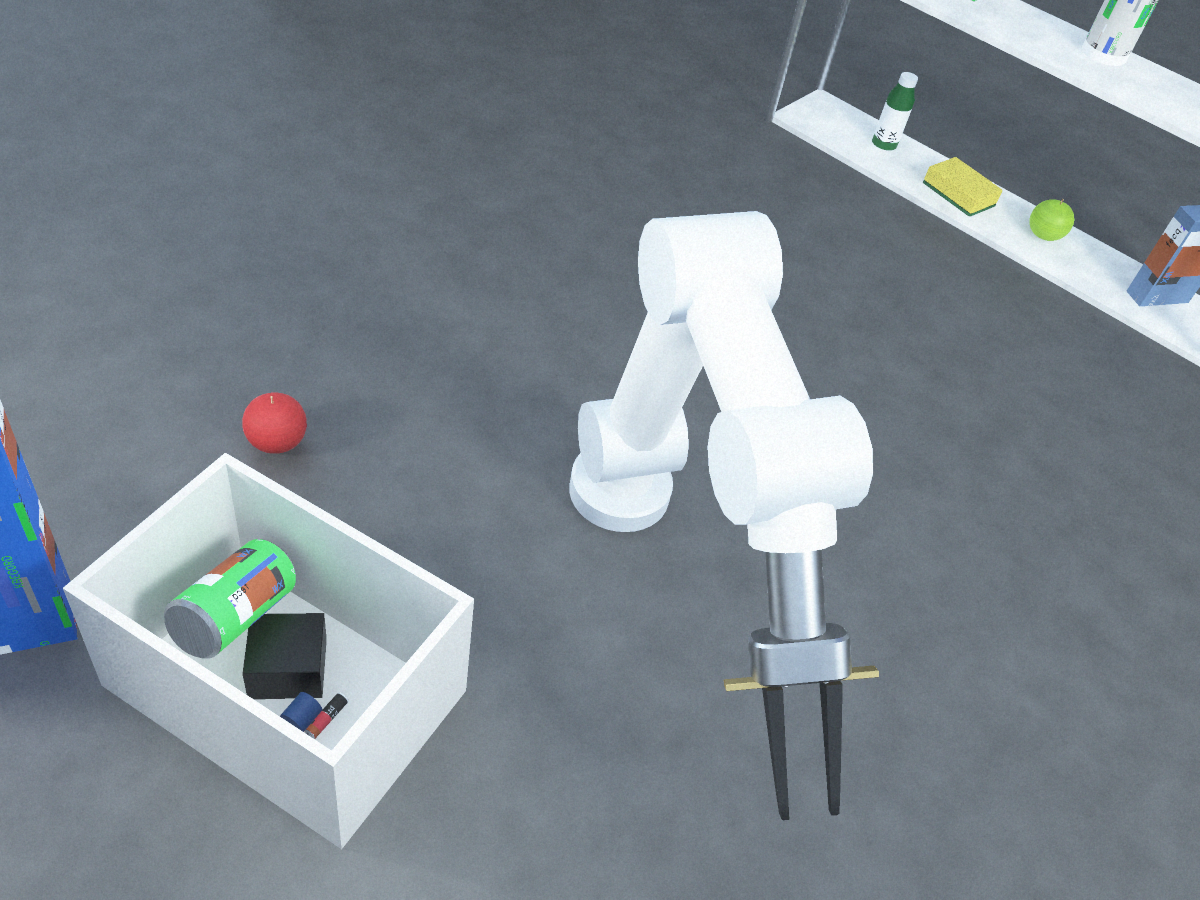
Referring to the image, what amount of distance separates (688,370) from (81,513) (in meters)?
0.698

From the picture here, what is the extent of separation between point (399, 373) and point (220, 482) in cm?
38.9

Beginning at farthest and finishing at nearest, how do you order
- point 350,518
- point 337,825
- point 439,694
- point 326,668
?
point 350,518 → point 326,668 → point 439,694 → point 337,825

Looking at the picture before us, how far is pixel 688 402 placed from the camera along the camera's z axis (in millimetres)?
1465

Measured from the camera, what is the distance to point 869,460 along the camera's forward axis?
34.17 inches

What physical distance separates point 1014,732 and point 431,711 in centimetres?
63.4

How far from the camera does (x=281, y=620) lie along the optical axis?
1095 millimetres

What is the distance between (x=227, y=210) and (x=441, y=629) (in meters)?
0.907

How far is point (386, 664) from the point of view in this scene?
1136 millimetres

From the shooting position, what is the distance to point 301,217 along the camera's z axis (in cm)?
161.7

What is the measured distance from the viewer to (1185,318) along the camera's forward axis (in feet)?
5.685

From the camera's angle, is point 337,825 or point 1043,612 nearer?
point 337,825

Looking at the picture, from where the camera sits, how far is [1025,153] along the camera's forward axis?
2.037m

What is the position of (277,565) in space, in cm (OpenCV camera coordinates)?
(-32.1, 11.5, 108.0)

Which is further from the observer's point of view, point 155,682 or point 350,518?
point 350,518

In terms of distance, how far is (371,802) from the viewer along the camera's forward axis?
1.019 m

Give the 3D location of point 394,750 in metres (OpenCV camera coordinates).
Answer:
(-0.191, 0.279, 1.007)
